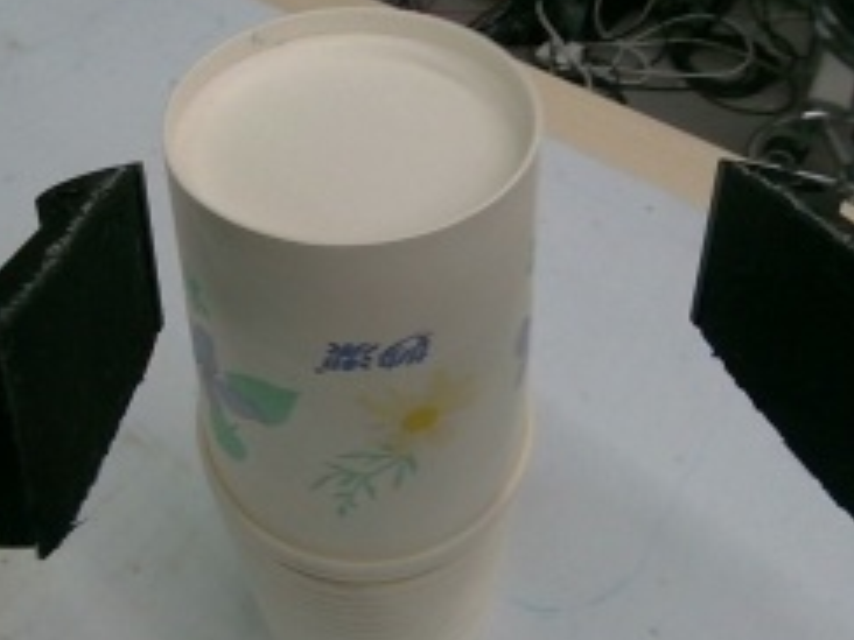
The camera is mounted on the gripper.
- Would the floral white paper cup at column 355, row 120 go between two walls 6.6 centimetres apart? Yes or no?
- Yes
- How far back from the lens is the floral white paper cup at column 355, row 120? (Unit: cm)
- 11.4 centimetres
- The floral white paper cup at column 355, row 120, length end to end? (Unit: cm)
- 9.7 centimetres
